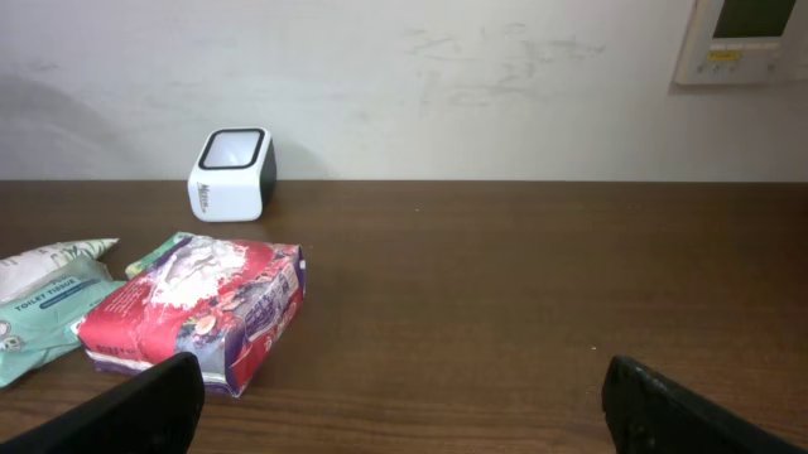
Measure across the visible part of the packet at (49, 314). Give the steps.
Physical span ≈ 6.1 cm
Endpoints: (31, 284), (70, 349)
Apparent span = √((70 - 31)² + (349 - 284)²) = 76 px
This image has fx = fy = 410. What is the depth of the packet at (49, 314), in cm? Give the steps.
Distance = focal length × physical span / apparent span = 410 × 6.1 / 76 = 32.9 cm
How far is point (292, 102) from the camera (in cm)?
58.8
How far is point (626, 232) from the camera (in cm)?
48.2
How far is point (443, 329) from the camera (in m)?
0.35
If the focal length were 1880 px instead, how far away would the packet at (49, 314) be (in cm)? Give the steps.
Distance = focal length × physical span / apparent span = 1880 × 6.1 / 76 = 150.9 cm
